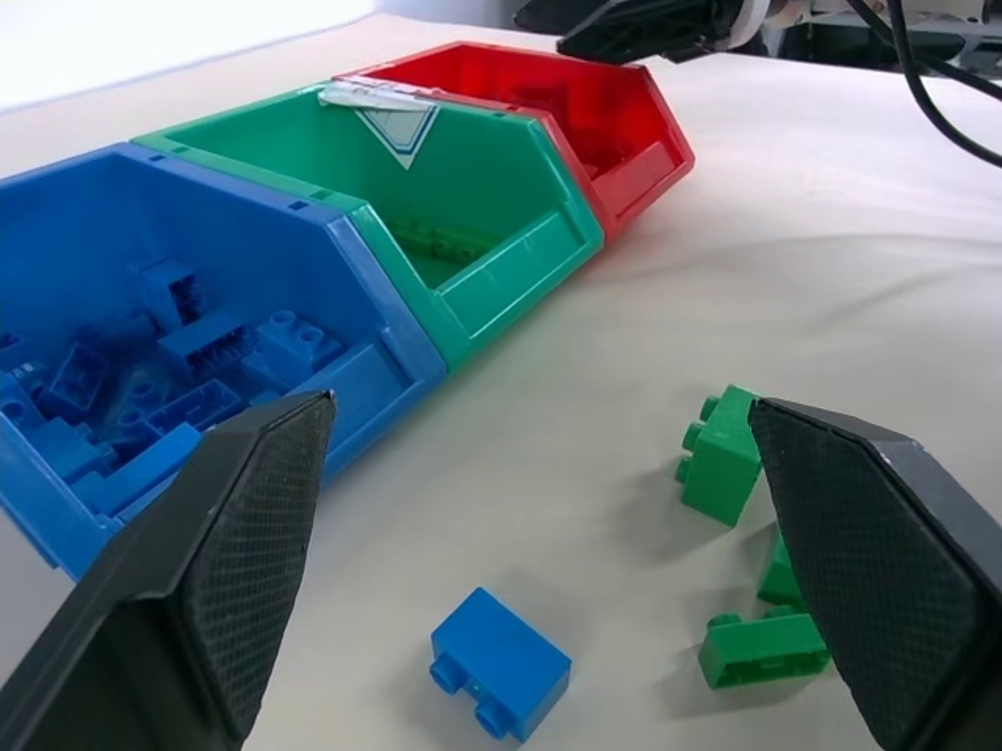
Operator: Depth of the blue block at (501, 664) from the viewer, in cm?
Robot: 15.1 cm.
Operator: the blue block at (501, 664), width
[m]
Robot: 0.021 m.
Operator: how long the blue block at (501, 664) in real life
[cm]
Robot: 3.3 cm.
